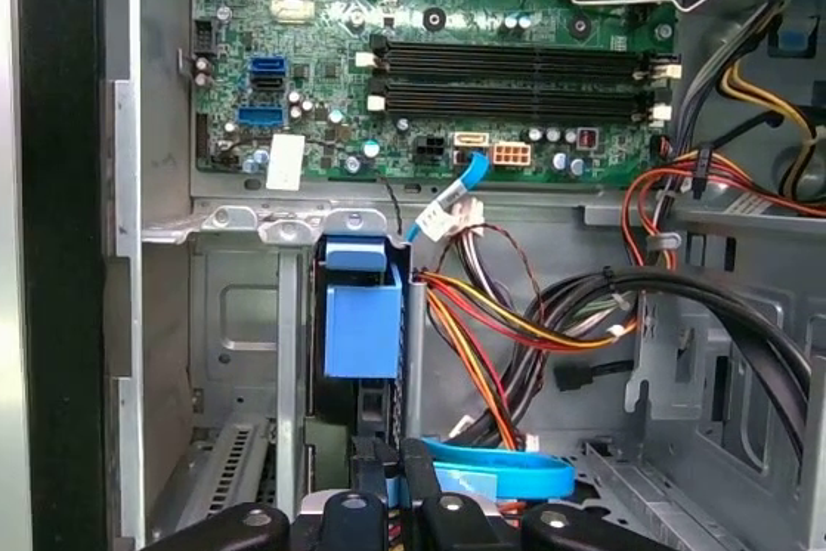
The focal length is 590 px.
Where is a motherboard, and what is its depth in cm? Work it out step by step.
Pixel: (390, 19)
Edge pixels: (192, 31), (674, 31)
Size in pixels = 674 - 192 = 482 px
Physical size ≈ 24.3 cm
Depth = focal length * physical size / size in pixels = 590 * 24.3 / 482 = 29.7 cm
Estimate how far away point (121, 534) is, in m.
0.157
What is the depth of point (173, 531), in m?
0.213
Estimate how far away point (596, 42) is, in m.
0.297
